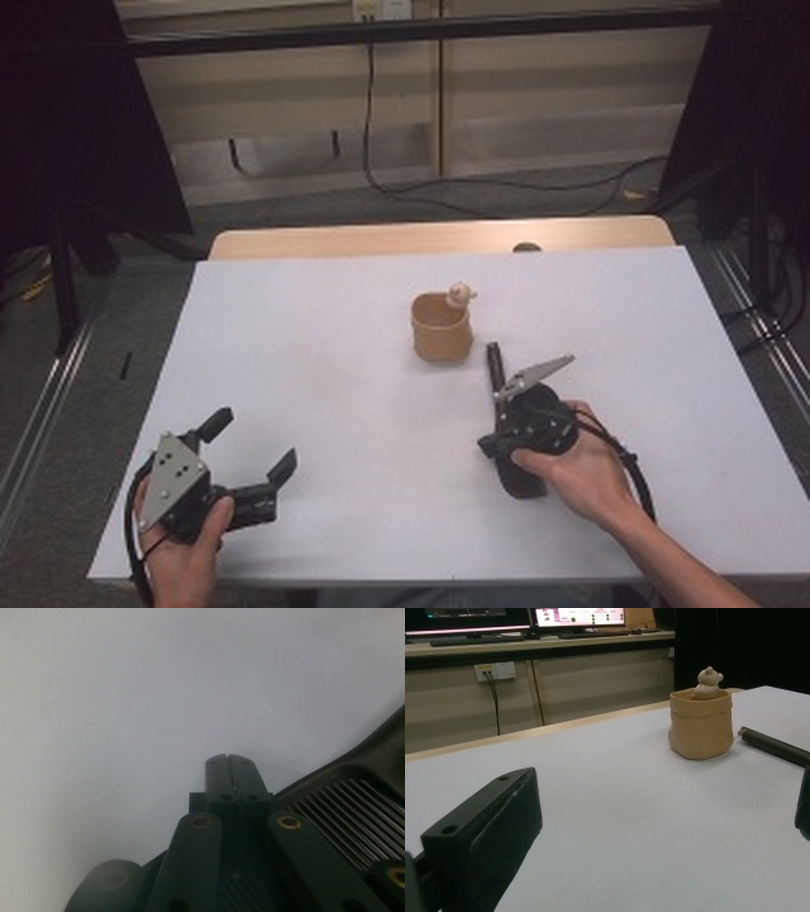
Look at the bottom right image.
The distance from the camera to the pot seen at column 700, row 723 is 321 millimeters.
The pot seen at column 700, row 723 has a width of 75 millimeters.
